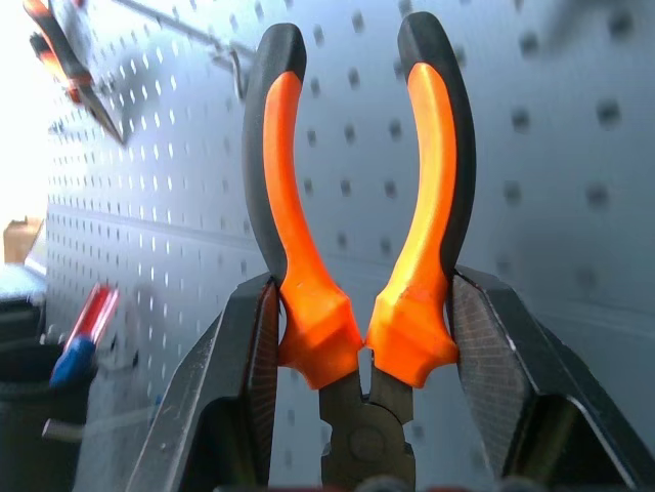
ok so the orange-and-black pliers at 411,269 and point 143,75, which one is further away from the camera in this shot
Answer:
point 143,75
Depth of point 541,237 from the viewer? Roughly is fine.
Answer:
roughly 13 centimeters
If I'm looking through this camera, how far away is point 476,291? Roughly is fine.
Answer:
roughly 8 centimeters
How distant is point 143,75 from the orange-and-black pliers at 411,269? Roughly is fine.
Answer:
roughly 30 centimeters
